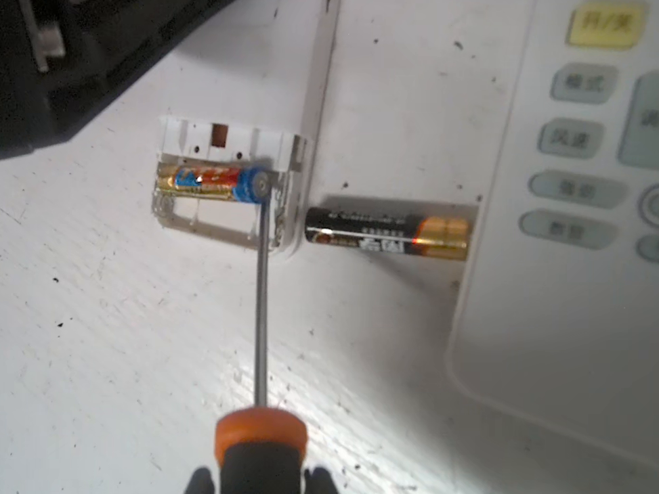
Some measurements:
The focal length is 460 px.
Estimate depth: the orange-and-black screwdriver seen at (261, 441).
[A] 5.5 centimetres
[B] 8.6 centimetres
B
please estimate depth for the point at (132, 392)
[A] 16.5 centimetres
[B] 10.6 centimetres
A
Distance, the orange-and-black screwdriver seen at (261, 441) to the point at (238, 435)?
0.4 centimetres.
Which of these two is further from the camera: the point at (238, 435), the point at (107, 254)?
[A] the point at (107, 254)
[B] the point at (238, 435)
A
